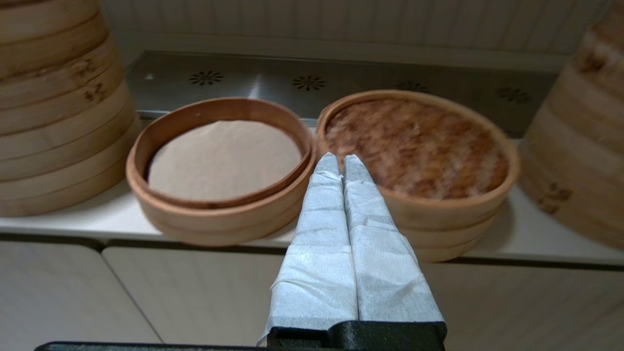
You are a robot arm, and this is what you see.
**Question:** Find the depth of the spot at (x=406, y=204).
1. 4.9 centimeters
2. 17.7 centimeters
3. 9.3 centimeters
4. 33.7 centimeters
**Answer:** 4

**Question:** Work out how far the spot at (x=570, y=104) is from the camera's viewpoint.
1. 41.3 centimeters
2. 87.2 centimeters
3. 19.6 centimeters
4. 184.2 centimeters
**Answer:** 1

**Question:** How much distance separates the camera from the spot at (x=604, y=135)?
1. 61.6 centimeters
2. 37.6 centimeters
**Answer:** 2

**Question:** closer to camera: the spot at (x=176, y=157) or the spot at (x=402, y=183)?
1. the spot at (x=402, y=183)
2. the spot at (x=176, y=157)
**Answer:** 1

**Question:** From where this photo was taken, how far away is the spot at (x=537, y=211)?
1. 21.3 centimeters
2. 100.6 centimeters
3. 46.3 centimeters
4. 218.8 centimeters
**Answer:** 3

**Question:** Depth to the spot at (x=419, y=163), please.
1. 61.7 centimeters
2. 23.8 centimeters
3. 38.3 centimeters
**Answer:** 3

**Question:** how far is it the spot at (x=537, y=211) to the spot at (x=402, y=183)
1. 25.1 centimeters
2. 44.5 centimeters
**Answer:** 1

